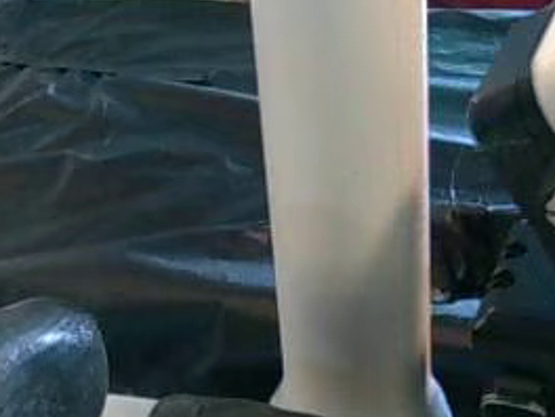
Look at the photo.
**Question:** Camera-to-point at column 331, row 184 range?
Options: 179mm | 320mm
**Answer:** 179mm

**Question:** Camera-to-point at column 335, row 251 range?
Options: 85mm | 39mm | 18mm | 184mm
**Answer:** 184mm

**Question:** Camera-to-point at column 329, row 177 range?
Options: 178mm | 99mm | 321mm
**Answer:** 178mm

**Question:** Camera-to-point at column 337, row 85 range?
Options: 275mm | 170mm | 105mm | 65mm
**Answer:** 170mm

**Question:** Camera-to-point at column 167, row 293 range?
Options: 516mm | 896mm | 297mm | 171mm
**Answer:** 297mm

